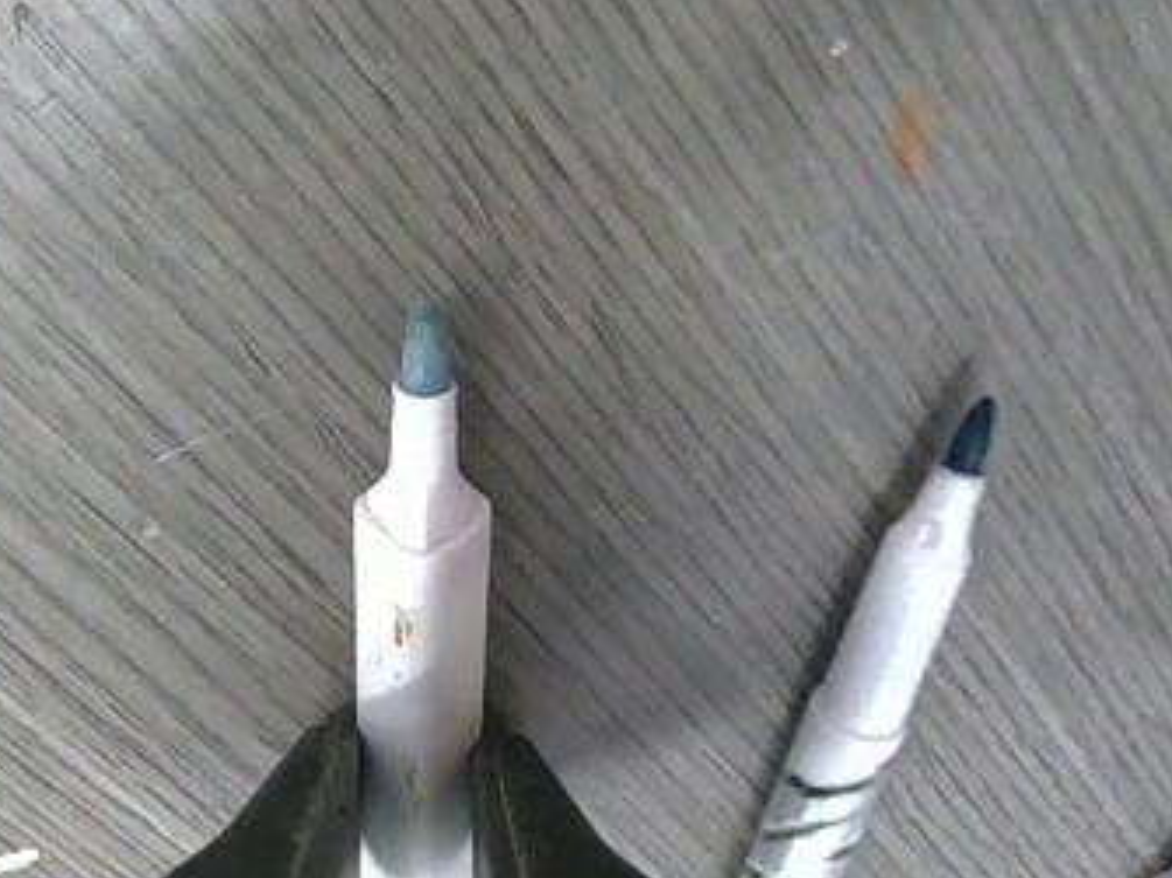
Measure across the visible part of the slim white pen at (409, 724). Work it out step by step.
Real span: about 1.2 cm
Endpoints: (362, 724), (481, 724)
Span in pixels = 481 - 362 = 119 px
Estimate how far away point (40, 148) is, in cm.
11.1
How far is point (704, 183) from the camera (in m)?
0.114
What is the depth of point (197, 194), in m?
0.114
